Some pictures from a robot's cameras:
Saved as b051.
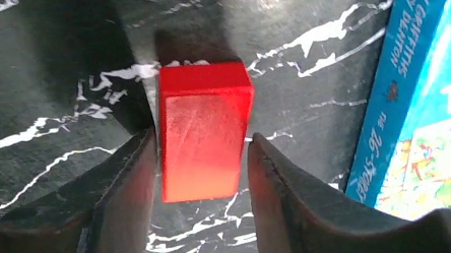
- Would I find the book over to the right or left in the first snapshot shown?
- Right
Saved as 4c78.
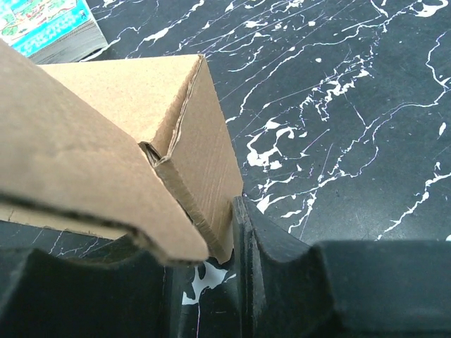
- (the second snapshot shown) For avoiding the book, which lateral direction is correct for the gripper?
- Right
